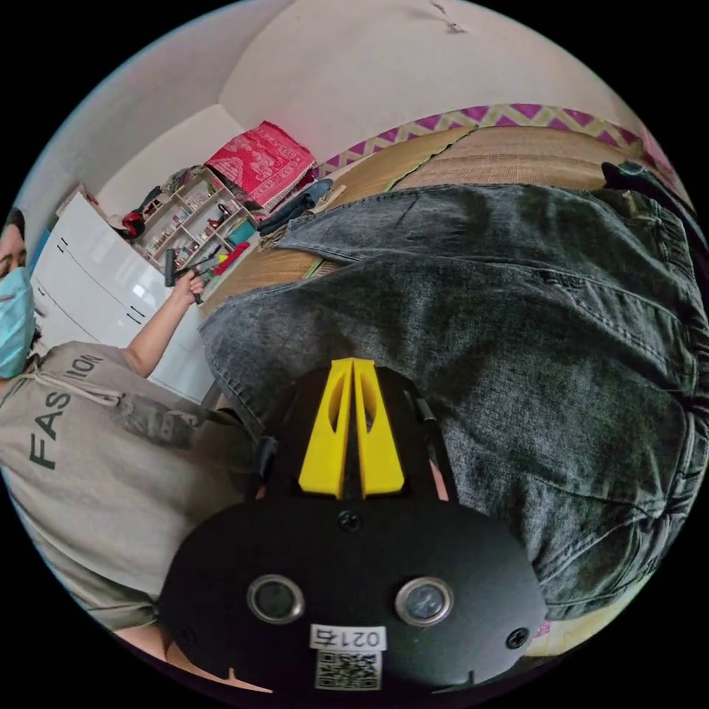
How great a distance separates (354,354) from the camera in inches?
11.57

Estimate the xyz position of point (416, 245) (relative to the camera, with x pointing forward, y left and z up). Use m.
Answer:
(0.383, -0.118, 0.239)

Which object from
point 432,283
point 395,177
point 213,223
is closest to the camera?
point 432,283

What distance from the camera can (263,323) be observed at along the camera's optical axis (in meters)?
0.50

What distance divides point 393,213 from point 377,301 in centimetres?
37.3

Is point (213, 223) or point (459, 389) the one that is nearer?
point (459, 389)

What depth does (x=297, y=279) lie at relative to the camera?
56.9 centimetres

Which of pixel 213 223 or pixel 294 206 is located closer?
pixel 294 206

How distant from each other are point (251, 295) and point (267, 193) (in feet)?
9.04

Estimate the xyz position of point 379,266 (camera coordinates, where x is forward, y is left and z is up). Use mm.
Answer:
(303, -33, 148)

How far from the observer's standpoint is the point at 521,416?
15.7 cm

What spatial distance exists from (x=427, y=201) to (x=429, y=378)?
50.6 centimetres

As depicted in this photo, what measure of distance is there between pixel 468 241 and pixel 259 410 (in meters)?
0.48

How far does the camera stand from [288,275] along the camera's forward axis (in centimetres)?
62.3

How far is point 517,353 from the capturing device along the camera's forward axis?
0.586 ft

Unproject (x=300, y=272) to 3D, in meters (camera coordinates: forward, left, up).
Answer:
(0.579, 0.173, 0.266)

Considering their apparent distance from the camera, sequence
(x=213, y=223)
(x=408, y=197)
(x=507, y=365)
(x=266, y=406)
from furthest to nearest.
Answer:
(x=213, y=223) > (x=408, y=197) > (x=266, y=406) > (x=507, y=365)

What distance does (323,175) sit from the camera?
2376mm

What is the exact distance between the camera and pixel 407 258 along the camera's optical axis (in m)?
0.28

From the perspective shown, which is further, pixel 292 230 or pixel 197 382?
pixel 197 382

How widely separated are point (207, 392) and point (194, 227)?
249.9cm

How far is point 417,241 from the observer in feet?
1.27

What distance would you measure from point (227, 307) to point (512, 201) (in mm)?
985
